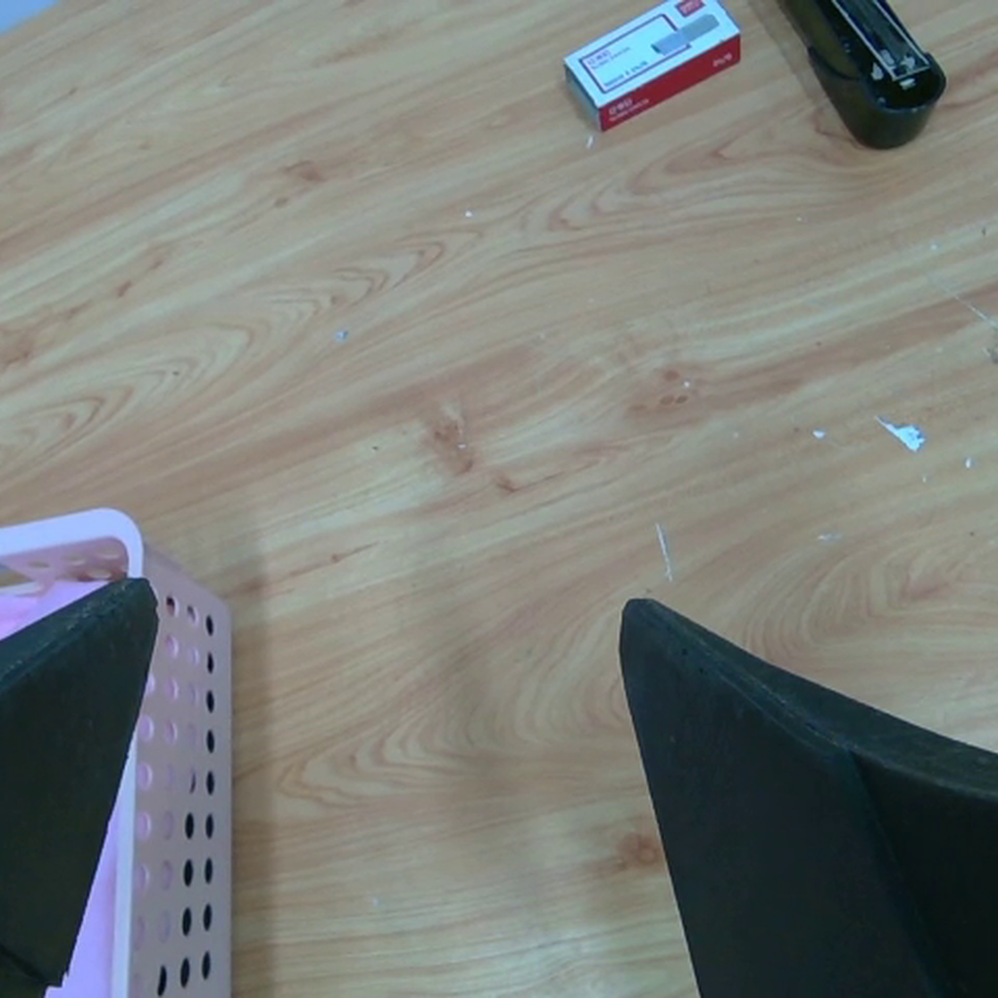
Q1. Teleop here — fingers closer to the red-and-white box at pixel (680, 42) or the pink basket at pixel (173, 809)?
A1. pink basket

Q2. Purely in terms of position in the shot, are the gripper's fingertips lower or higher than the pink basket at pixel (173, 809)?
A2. higher

